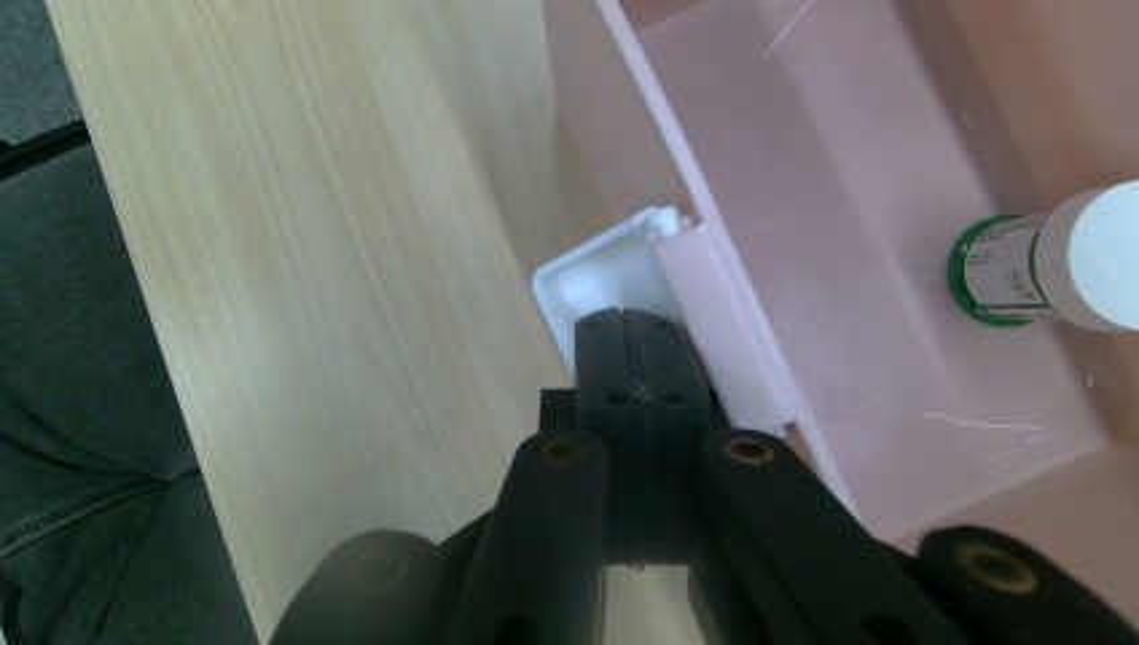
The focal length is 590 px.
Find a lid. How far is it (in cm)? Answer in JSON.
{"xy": [1086, 262], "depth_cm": 15.2}
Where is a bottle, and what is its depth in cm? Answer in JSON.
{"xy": [1040, 267], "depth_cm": 16.1}
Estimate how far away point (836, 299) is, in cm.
20.7
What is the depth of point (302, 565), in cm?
21.3
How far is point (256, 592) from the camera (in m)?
0.213
